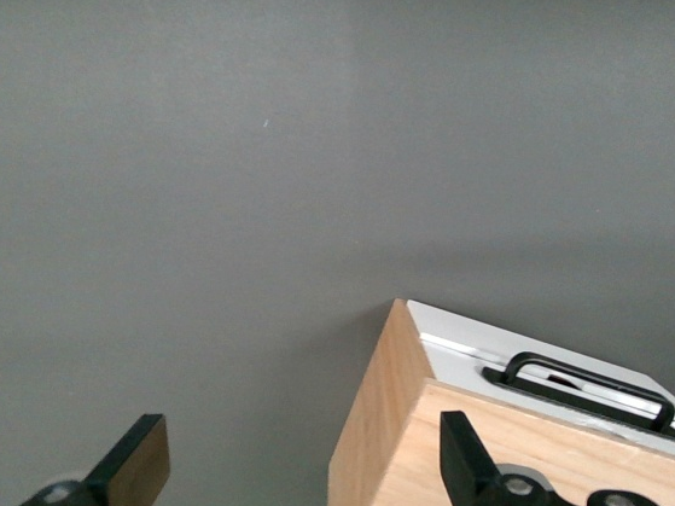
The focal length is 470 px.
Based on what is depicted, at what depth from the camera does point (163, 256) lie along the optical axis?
0.564 metres

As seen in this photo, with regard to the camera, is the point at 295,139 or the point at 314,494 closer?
the point at 295,139

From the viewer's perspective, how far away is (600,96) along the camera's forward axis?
20.43 inches

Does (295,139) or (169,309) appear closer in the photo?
(295,139)

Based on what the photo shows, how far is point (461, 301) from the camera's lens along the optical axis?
575 mm

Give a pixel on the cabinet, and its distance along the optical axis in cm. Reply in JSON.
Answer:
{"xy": [529, 440], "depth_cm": 38.1}

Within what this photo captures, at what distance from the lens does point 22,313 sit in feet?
1.909

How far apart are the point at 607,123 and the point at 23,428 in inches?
32.64

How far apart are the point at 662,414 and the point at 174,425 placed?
56.3 cm

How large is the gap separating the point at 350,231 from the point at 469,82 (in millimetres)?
210

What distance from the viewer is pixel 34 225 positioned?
555 millimetres

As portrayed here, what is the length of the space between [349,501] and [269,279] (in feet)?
0.858

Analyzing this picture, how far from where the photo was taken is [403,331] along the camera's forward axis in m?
0.486

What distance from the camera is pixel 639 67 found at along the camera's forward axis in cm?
51.2

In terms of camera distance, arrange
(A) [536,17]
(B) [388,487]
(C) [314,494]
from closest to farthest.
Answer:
(B) [388,487], (A) [536,17], (C) [314,494]

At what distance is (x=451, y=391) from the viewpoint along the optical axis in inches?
14.60

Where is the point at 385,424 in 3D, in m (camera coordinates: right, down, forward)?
(0.045, 0.161, 0.435)

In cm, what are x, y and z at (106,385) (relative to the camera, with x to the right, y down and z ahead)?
(-30.3, 17.5, 60.5)
